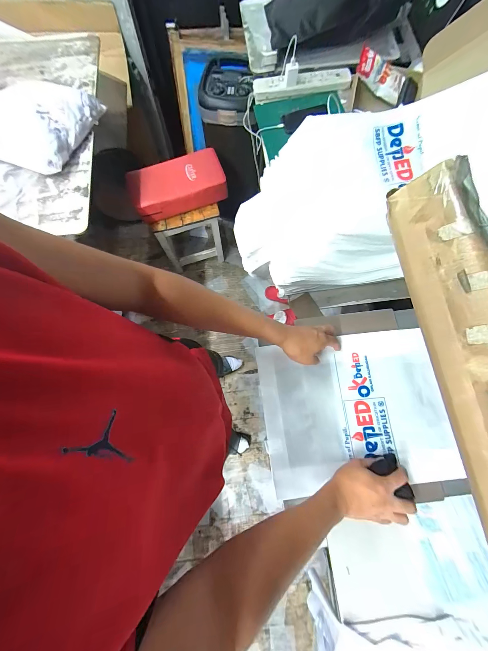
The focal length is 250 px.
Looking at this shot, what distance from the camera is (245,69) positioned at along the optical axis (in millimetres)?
967

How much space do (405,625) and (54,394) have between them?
2.686ft

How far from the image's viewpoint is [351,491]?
40.5 centimetres

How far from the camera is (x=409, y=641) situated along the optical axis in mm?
502

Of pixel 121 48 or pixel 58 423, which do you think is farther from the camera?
pixel 121 48

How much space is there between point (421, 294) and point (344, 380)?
14.81 inches

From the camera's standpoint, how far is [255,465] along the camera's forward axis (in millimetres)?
1290

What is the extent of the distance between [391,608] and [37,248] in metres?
0.90

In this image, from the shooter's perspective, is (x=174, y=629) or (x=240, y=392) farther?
(x=240, y=392)

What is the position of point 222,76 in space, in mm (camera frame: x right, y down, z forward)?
(-87, -986, 977)

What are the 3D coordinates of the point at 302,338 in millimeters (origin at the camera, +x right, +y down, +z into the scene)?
(104, 22, 437)

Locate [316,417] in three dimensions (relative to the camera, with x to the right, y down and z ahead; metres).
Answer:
(0.149, 0.191, 0.508)

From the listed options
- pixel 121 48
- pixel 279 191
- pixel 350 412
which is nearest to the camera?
pixel 350 412

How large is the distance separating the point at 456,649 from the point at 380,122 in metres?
1.08

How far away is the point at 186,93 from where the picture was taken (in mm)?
1209

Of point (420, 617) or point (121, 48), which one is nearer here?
point (420, 617)

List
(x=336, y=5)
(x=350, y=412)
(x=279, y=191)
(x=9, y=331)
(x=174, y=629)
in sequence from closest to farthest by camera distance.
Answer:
(x=9, y=331)
(x=174, y=629)
(x=350, y=412)
(x=279, y=191)
(x=336, y=5)

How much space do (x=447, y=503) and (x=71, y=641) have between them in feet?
2.39

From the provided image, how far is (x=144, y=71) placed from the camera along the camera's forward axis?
119.6 centimetres

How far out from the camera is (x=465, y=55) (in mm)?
707

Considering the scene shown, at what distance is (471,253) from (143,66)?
1.71m

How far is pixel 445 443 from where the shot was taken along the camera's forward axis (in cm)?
47.0

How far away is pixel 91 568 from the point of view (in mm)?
155
